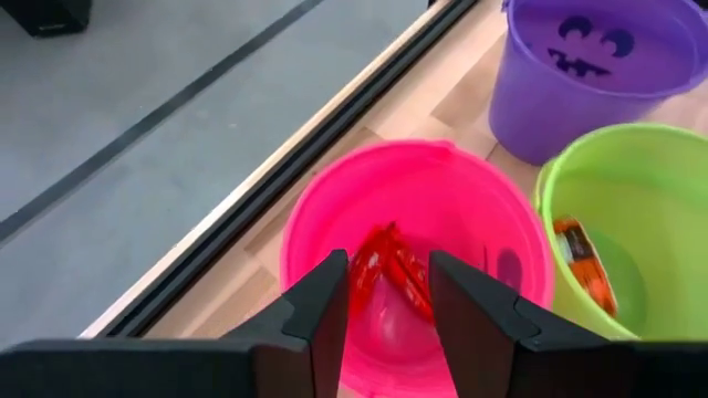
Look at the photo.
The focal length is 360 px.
1. Ignoring left-right and up-down, how far ahead of the fingers along the gripper's axis is the pink cup near (415, 239)?
Around 17.3 cm
2. vertical gripper-frame offset to the red candy near (389, 269)?
9.4 cm down
3. Which direction, left or right, aligns the end effector with the pink cup near (415, 239)?
Right
4. How much does the wrist need to advance for the fingertips to be even with the red candy near (389, 269)?
Around 15.7 cm
